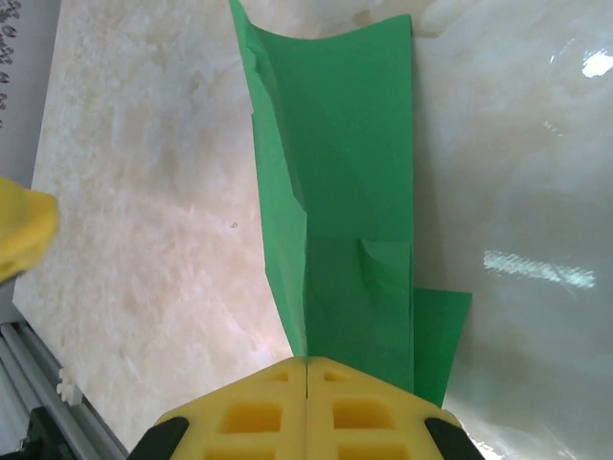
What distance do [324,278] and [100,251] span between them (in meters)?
0.258

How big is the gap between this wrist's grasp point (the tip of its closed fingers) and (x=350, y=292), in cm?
5.5

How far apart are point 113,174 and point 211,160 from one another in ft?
0.460

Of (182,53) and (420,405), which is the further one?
(182,53)

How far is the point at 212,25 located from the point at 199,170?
98 millimetres

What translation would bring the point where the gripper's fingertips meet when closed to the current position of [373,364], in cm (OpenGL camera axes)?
(2.3, -1.1, -3.9)

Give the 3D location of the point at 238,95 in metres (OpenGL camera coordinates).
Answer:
(-0.040, 0.081, -0.221)

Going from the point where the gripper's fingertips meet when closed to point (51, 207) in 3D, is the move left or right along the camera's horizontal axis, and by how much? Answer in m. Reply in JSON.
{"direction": "left", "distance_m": 0.091}

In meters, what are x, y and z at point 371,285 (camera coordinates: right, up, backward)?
(0.025, -0.020, -0.145)

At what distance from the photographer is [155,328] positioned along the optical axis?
0.835 feet

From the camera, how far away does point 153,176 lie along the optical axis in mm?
275

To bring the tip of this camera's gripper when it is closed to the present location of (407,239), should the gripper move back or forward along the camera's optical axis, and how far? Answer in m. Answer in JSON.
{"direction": "forward", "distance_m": 0.048}

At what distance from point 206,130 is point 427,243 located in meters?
0.162

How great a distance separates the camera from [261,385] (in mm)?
75

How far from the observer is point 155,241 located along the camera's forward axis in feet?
0.871

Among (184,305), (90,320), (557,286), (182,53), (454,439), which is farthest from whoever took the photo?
(90,320)

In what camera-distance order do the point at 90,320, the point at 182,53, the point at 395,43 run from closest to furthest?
1. the point at 395,43
2. the point at 182,53
3. the point at 90,320

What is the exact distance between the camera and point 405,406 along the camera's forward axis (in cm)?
6.7

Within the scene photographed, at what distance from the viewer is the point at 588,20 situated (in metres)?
0.114

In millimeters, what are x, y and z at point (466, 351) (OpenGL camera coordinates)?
(54, -40, -126)

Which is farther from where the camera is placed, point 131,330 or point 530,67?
point 131,330

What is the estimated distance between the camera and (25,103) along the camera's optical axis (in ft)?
1.616

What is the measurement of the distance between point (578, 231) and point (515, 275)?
0.022 m

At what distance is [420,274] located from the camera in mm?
139

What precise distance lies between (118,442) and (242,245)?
0.197 meters

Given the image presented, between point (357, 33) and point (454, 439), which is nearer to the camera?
point (454, 439)

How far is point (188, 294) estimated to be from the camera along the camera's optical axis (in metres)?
0.234
